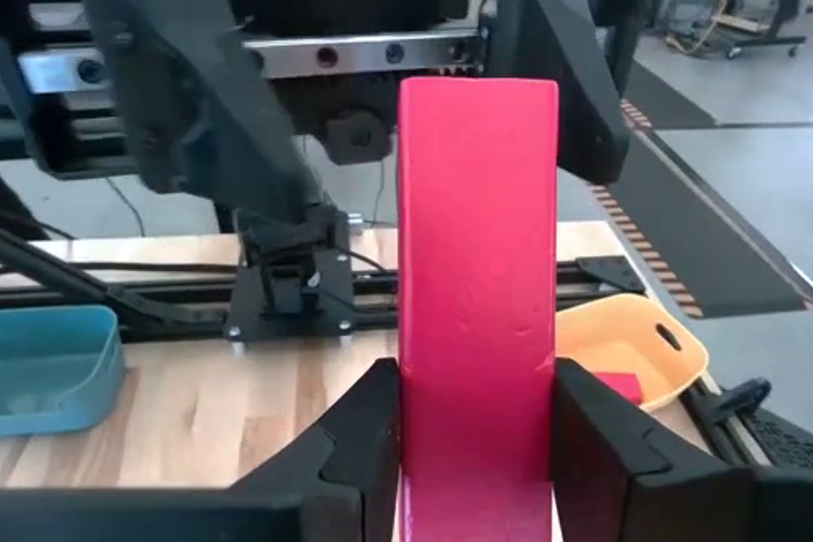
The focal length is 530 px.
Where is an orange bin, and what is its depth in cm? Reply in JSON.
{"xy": [619, 333], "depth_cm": 53.4}
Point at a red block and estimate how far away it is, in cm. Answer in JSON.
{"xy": [474, 122], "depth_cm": 9.3}
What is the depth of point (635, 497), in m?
0.06
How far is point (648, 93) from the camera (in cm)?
353.0
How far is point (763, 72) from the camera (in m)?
3.93
